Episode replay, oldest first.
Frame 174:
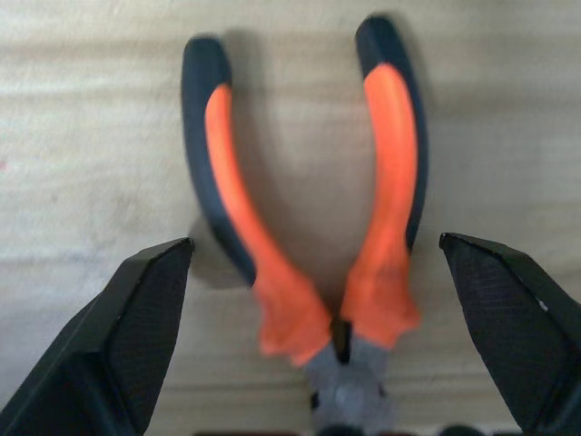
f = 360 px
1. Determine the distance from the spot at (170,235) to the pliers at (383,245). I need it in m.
Around 0.060 m, point to point.
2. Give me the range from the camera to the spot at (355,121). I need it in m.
Close to 0.104 m.
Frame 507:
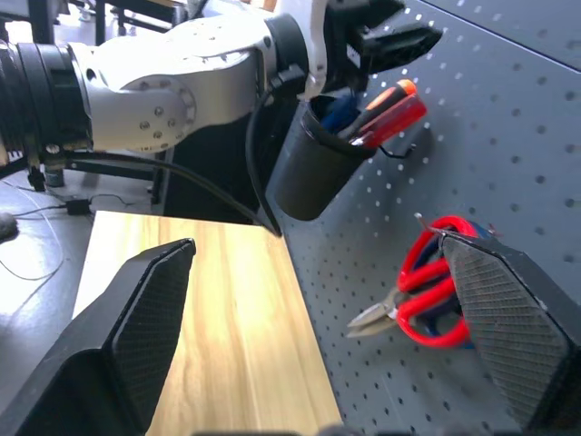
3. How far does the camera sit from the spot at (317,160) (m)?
Its depth is about 0.324 m.
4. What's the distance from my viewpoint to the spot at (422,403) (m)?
Somewhere near 0.292 m.
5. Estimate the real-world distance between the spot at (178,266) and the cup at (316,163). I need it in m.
Looks like 0.249 m.
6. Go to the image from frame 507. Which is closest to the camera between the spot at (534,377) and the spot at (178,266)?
The spot at (534,377) is in front.
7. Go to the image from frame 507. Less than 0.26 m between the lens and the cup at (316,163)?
No
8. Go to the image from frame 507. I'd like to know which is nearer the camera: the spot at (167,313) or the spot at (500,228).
The spot at (167,313) is nearer.
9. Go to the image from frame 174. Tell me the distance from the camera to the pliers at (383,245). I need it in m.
0.095 m from the camera.
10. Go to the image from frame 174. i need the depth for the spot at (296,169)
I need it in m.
0.104 m or so.
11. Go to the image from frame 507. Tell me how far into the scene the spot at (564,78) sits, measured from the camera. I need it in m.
0.213 m, roughly.
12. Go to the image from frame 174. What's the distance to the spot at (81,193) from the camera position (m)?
It's about 0.101 m away.
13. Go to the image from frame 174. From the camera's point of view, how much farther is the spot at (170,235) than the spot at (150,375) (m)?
Just about 0.031 m.
